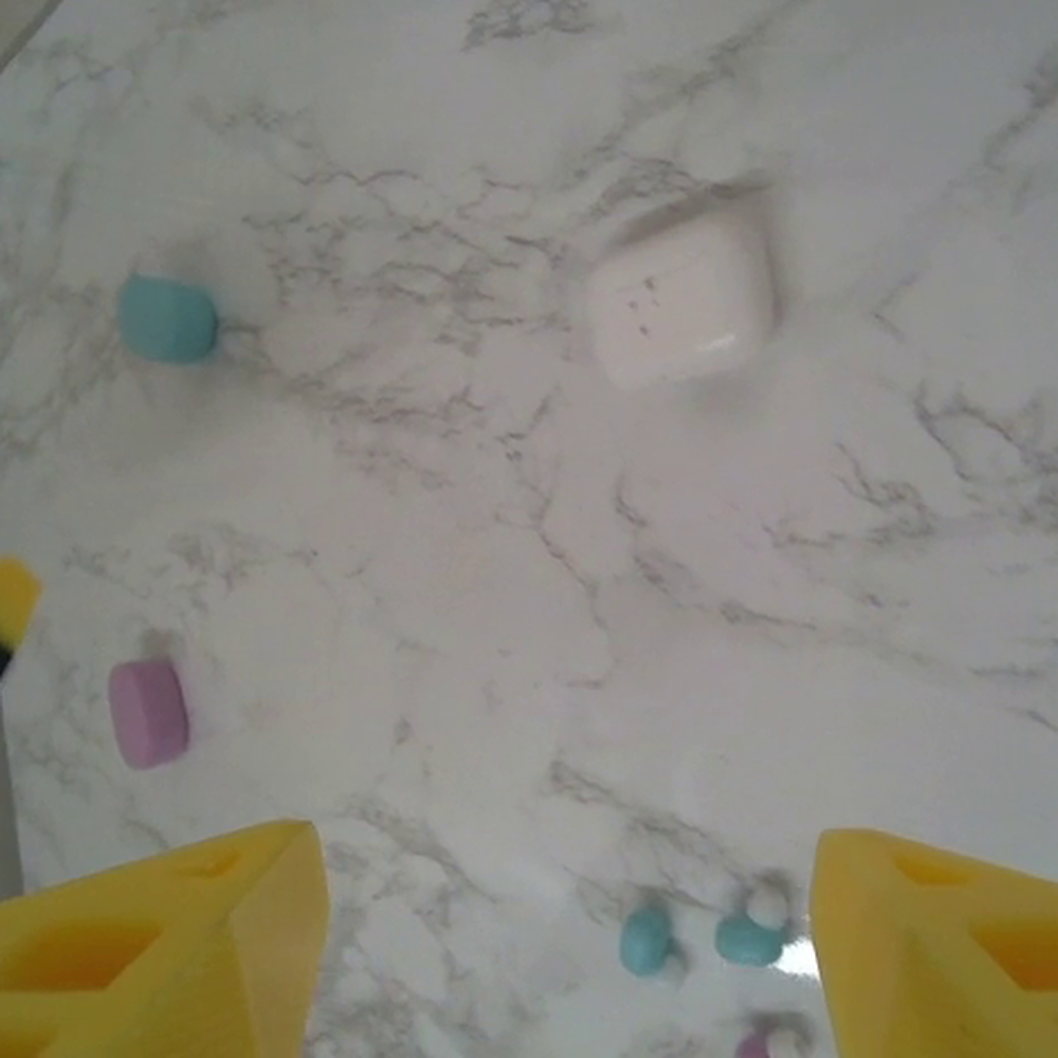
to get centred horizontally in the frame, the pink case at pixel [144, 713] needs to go right.
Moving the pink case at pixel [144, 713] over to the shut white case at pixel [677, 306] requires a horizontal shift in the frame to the right.
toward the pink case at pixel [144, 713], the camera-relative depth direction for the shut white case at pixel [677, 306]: farther
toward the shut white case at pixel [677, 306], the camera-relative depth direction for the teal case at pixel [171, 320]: closer
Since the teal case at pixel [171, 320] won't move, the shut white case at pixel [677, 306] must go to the left in the image to meet it.
